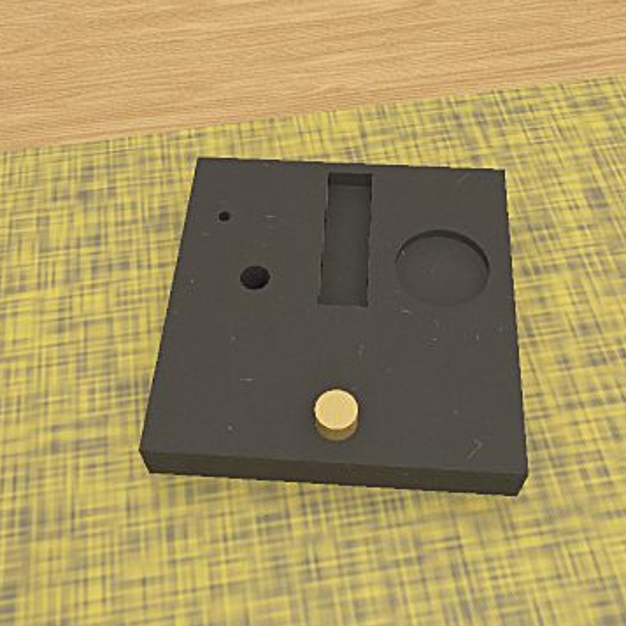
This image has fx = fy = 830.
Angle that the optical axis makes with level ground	58 deg
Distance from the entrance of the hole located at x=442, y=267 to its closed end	0.4 centimetres
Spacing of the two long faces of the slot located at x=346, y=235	1.5 centimetres
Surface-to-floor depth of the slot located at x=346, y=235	0.6 centimetres
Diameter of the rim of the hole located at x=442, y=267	3.0 centimetres
